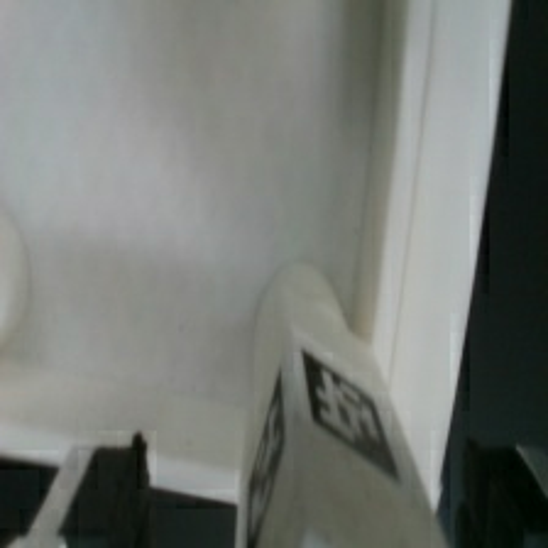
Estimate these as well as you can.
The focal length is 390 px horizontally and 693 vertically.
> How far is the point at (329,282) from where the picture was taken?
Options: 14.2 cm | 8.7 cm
14.2 cm
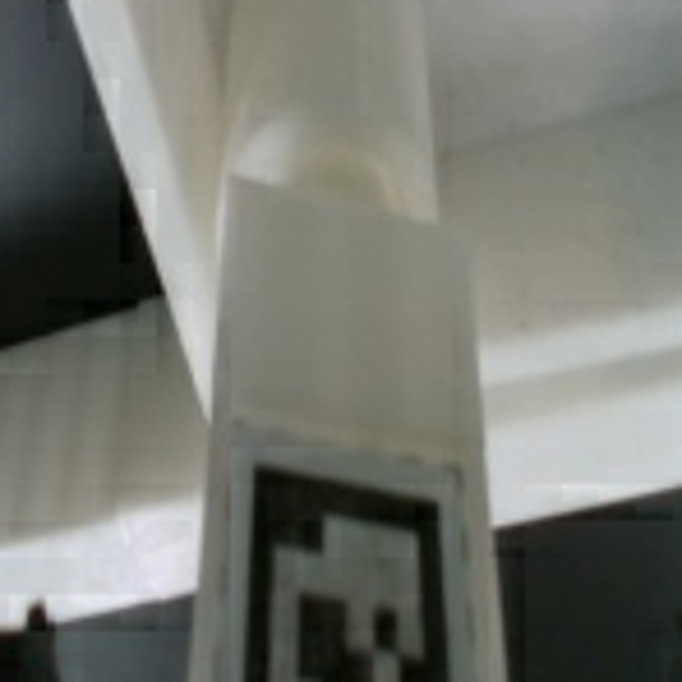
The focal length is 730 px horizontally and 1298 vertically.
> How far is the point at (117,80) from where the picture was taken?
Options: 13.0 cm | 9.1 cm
9.1 cm
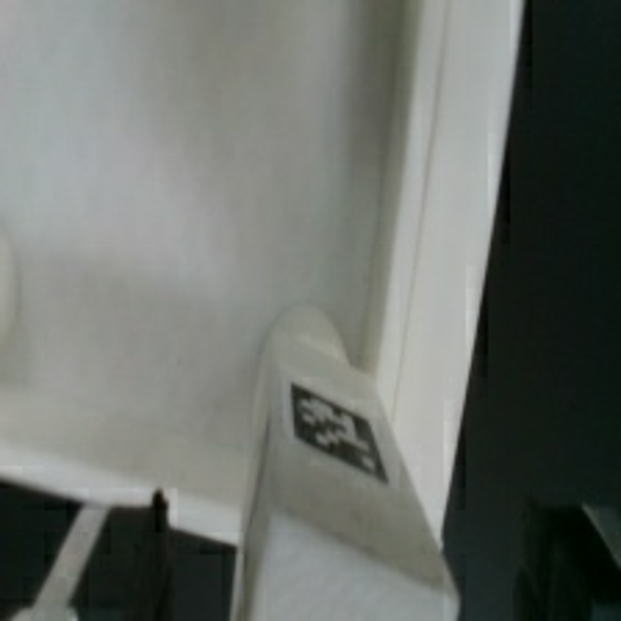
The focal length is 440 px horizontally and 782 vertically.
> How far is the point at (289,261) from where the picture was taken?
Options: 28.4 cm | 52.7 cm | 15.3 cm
15.3 cm
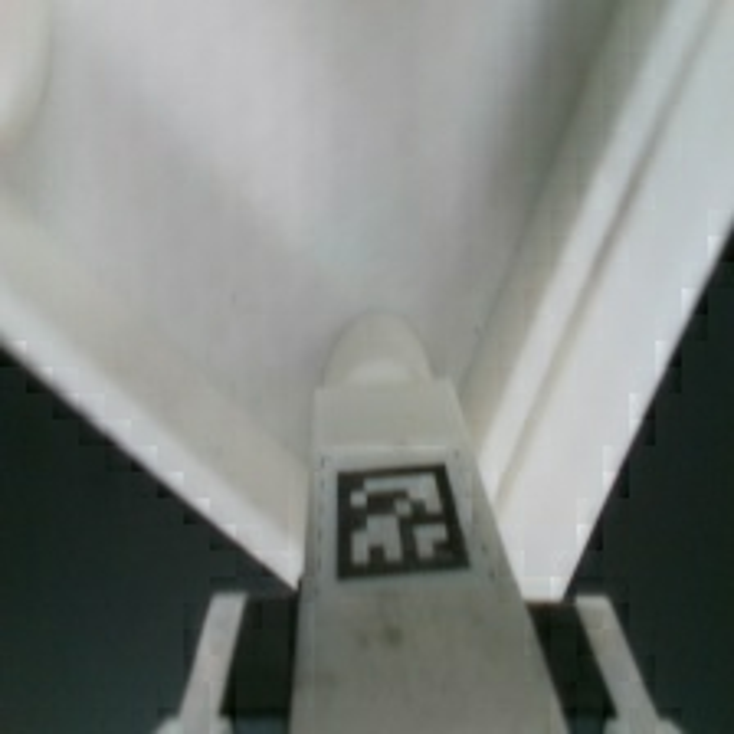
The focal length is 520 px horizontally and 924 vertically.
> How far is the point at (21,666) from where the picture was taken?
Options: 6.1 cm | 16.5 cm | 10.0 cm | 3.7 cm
16.5 cm
